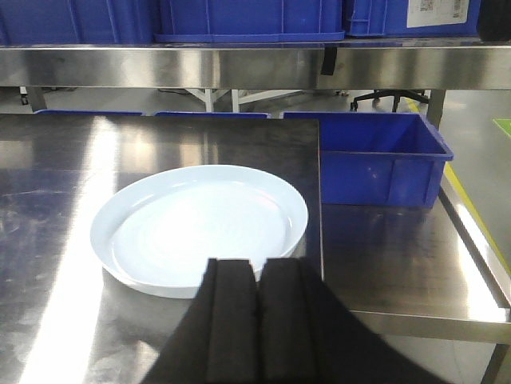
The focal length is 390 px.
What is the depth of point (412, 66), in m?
0.553
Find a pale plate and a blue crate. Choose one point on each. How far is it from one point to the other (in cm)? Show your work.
Pale plate: pixel (180, 218), depth ≈ 36.9 cm
Blue crate: pixel (382, 159), depth ≈ 102.2 cm
Gap in the image plane ≈ 40.6 cm
Depth gap = 102.2 - 36.9 = 65.3 cm
Straight-line distance = √(gap in the image plane² + depth gap²) = √(40.6² + 65.3²) = 76.9 cm
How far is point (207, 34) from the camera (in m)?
0.738
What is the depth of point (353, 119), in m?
1.182
